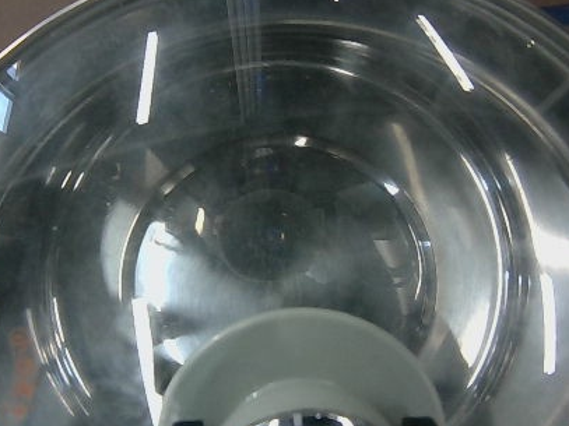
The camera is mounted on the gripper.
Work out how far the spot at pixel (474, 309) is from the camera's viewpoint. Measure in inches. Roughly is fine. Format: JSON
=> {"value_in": 10}
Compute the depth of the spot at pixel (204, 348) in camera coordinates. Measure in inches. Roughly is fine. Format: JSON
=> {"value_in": 6}
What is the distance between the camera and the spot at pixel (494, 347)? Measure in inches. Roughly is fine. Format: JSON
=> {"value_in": 10}
